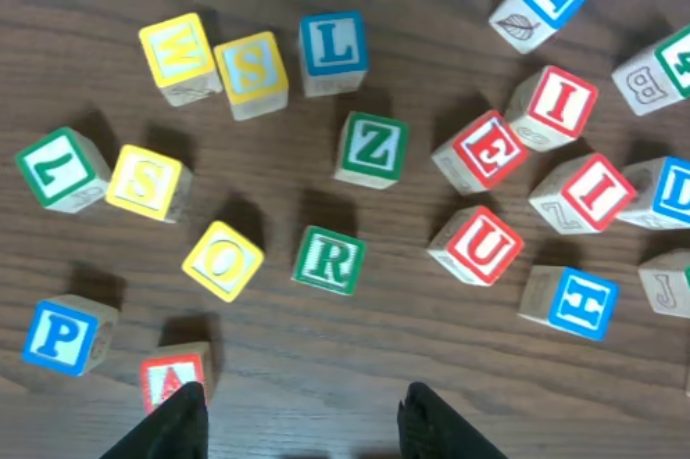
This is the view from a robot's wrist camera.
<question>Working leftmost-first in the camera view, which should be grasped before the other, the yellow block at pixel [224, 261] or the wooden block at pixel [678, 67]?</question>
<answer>the yellow block</answer>
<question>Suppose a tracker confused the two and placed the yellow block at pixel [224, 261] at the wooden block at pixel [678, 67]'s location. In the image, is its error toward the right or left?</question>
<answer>right</answer>
